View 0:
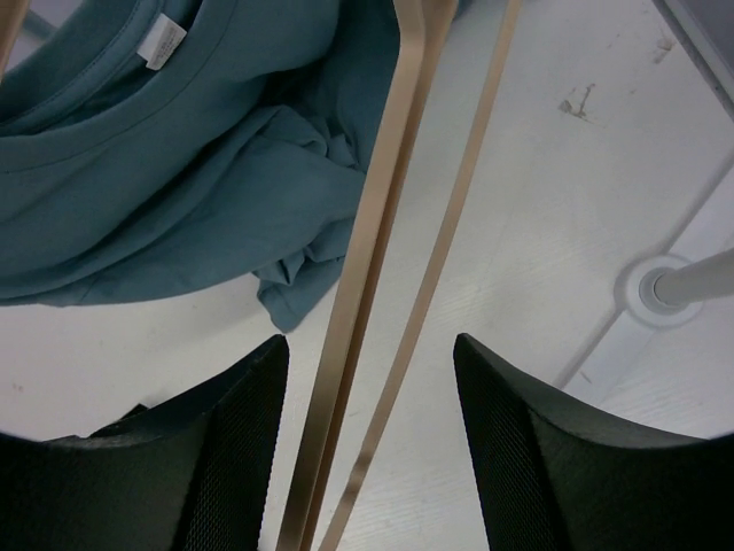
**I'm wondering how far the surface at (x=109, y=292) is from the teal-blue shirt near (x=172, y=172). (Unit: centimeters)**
Estimated: 9.8 cm.

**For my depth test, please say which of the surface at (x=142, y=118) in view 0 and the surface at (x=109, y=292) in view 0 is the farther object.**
The surface at (x=109, y=292) in view 0 is the farther one.

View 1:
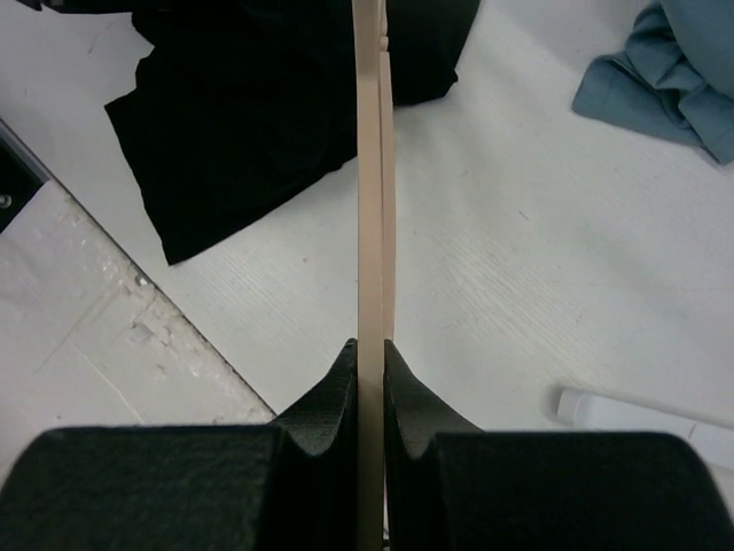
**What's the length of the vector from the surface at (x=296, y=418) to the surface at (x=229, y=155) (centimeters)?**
roughly 33.4 cm

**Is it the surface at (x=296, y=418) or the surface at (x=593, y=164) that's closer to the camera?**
The surface at (x=296, y=418), by the look of it.

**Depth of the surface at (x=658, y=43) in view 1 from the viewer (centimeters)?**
35.9 cm or so.

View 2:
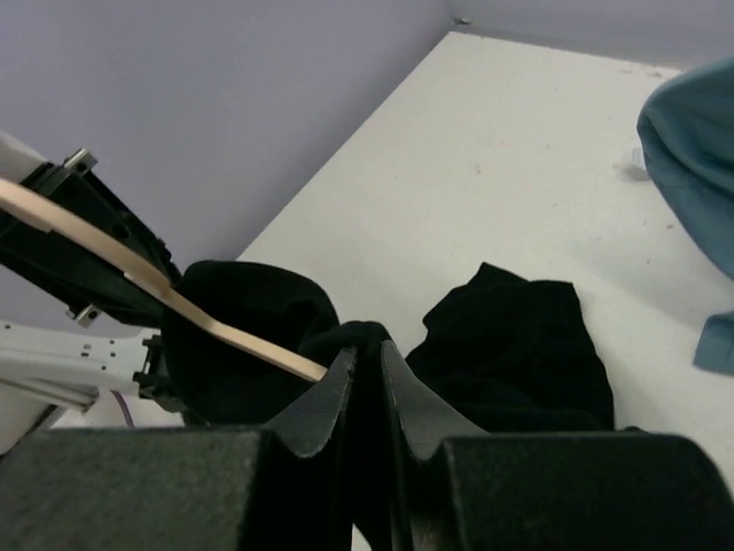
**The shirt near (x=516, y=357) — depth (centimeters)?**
45.4 cm.

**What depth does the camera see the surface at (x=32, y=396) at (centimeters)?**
Roughly 77.2 cm from the viewpoint.

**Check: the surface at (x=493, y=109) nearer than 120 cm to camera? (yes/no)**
Yes

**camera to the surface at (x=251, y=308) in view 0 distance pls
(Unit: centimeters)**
The depth is 47.2 cm.

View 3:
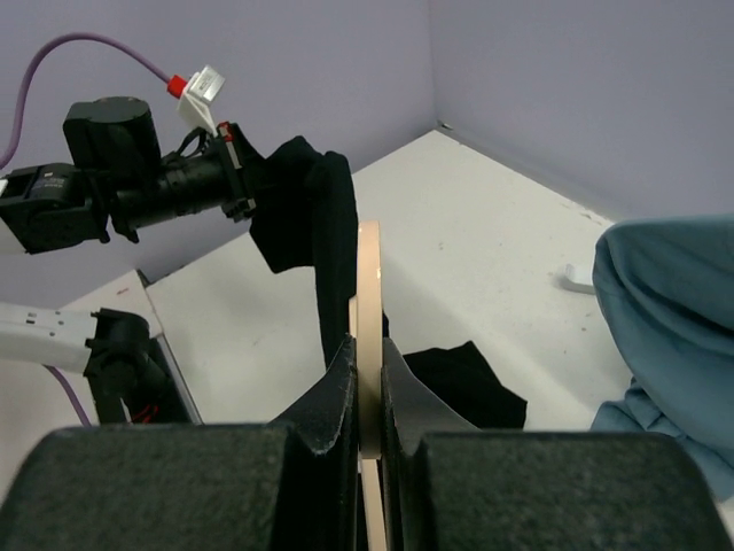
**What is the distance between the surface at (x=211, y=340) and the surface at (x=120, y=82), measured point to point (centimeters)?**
The distance is about 41.6 cm.

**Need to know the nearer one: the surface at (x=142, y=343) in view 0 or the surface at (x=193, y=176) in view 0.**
The surface at (x=193, y=176) in view 0.

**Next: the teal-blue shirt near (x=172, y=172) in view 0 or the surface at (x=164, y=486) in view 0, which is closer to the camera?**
The surface at (x=164, y=486) in view 0 is closest.

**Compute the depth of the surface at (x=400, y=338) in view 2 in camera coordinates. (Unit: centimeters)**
That's 58.2 cm.

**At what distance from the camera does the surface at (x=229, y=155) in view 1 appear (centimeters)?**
The surface at (x=229, y=155) in view 1 sits about 37.2 cm away.

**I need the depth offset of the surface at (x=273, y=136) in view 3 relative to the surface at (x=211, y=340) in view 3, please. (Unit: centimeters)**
Estimated 14.3 cm.

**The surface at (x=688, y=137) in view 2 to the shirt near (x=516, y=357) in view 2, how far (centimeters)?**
~24.5 cm

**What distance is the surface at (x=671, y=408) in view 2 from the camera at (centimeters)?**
It's 40.2 cm away.

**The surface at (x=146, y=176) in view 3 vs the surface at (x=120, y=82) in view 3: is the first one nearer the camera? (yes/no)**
Yes

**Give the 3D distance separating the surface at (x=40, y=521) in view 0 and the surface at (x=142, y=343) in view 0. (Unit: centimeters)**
They're about 51.4 cm apart.

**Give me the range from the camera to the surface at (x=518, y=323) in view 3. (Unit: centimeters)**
Roughly 64.5 cm from the viewpoint.

